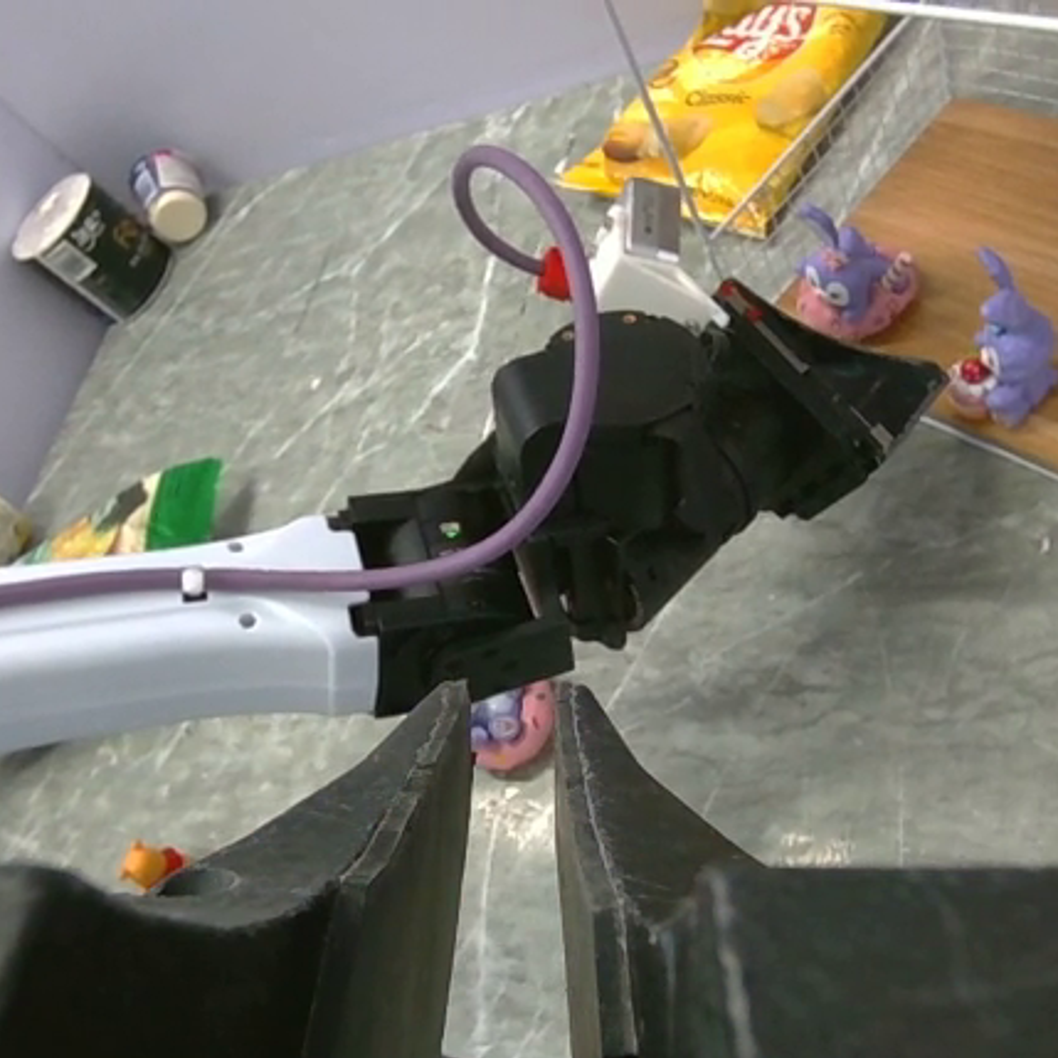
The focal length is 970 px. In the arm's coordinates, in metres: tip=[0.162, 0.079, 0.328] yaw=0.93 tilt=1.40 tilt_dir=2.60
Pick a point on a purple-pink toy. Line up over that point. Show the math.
Purple-pink toy: at (857, 284)
Spot straight below the gripper: (900, 964)
Error right in the picture ≈ 0.040 m, ignoring height (the point only appears left of the landing spot because of the viewpoint)
Error up in the picture ≈ 0.316 m
Picture right, in the arm's axes = (cos(yaw), sin(yaw)) = (cos(0.93), sin(0.93)) = (0.598, 0.802)
Picture up, in the arm's axes = (-sin(yaw), cos(yaw)) = (-0.802, 0.598)
Move = error right × picture right + error up × picture up = 0.040 × (0.598, 0.802) + 0.316 × (-0.802, 0.598) = (-0.230, 0.221) m
New position = tip + move = (0.162, 0.079) + (-0.230, 0.221) = (-0.068, 0.300) m
Distance to move = √((-0.230)² + 0.221²) = 0.319 m
Lined up before the move (within 0.02 m)? 0.319 ≥ 0.02, so no
